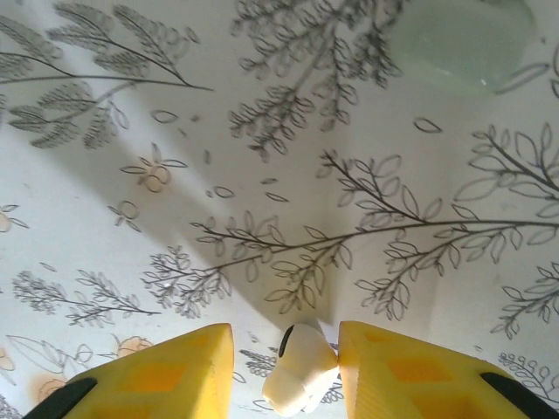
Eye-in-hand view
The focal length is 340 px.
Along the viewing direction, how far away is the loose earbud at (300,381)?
0.089 m

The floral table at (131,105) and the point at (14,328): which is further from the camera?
the point at (14,328)

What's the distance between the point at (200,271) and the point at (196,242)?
0.009 m

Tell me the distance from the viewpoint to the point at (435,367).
0.068 m

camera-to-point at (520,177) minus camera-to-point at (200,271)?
-0.029 m

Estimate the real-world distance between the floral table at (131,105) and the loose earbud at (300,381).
0.083 m

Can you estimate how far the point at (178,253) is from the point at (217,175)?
0.028 m

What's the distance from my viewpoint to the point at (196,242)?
0.096 m

